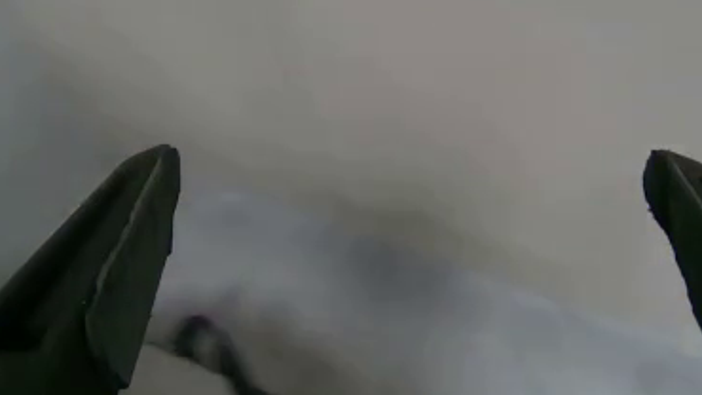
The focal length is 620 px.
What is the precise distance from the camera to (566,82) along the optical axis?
450 mm

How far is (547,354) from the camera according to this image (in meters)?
0.782

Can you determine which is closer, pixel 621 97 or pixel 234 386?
pixel 621 97

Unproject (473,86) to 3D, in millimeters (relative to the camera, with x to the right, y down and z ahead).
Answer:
(102, -92, 510)

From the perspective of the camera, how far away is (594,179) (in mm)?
532

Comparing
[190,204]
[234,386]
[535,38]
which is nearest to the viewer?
[535,38]

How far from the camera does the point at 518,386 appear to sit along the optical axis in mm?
772

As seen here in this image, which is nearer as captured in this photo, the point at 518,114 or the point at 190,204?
the point at 518,114

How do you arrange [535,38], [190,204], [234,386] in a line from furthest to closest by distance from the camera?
1. [190,204]
2. [234,386]
3. [535,38]

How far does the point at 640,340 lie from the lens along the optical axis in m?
0.765

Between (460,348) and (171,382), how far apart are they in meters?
0.368

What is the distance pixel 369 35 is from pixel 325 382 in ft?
1.607

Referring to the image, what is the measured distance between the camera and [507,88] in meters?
0.490

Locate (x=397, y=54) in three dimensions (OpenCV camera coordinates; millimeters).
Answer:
(40, -122, 524)

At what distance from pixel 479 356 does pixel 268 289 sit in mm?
308

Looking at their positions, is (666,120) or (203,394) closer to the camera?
(666,120)

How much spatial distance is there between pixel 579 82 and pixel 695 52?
0.277ft

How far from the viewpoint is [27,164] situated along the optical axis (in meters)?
0.904

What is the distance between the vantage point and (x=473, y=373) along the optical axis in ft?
2.596

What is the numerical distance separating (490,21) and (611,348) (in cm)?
51.0

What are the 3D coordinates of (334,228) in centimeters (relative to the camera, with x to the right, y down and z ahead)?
(-2.2, 4.6, 92.0)

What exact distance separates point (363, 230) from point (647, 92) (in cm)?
53.8

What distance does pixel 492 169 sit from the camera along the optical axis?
607mm
